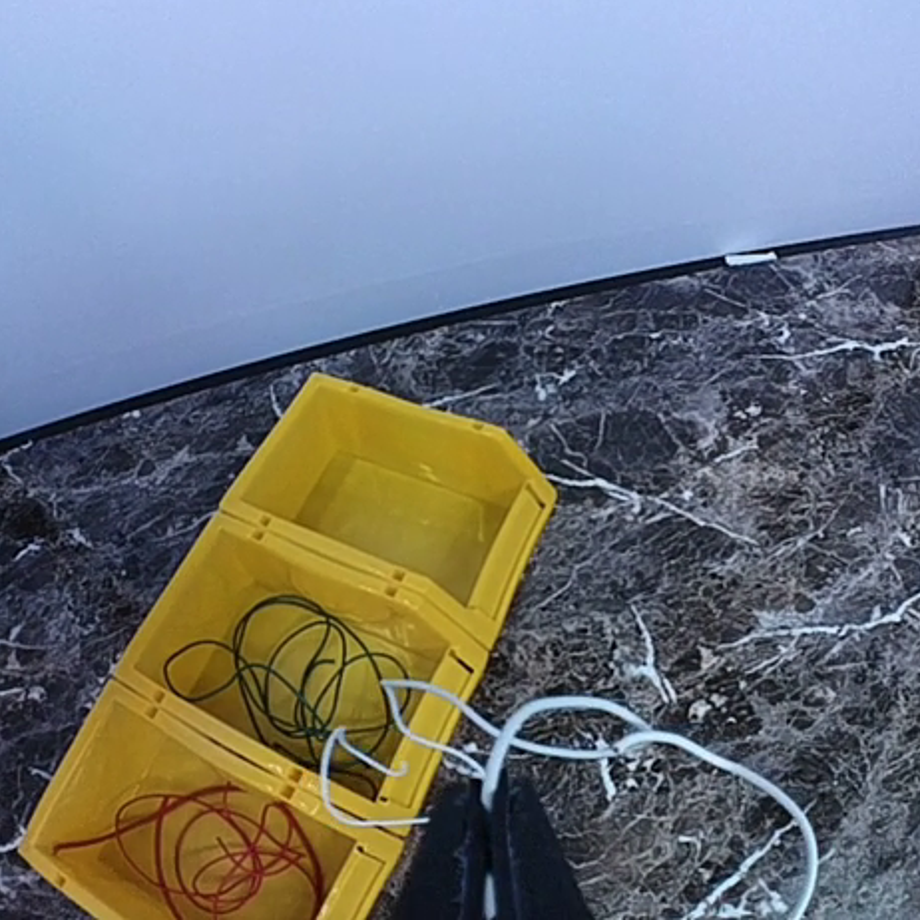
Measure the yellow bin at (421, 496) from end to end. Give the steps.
Physical size: about 18.1 cm
Endpoints: (277, 425), (528, 556)
Size in the image = sqrt((528 - 277)^2 + (556 - 425)^2) = 283 px
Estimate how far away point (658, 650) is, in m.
0.42
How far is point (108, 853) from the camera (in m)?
0.32
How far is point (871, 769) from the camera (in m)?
0.35
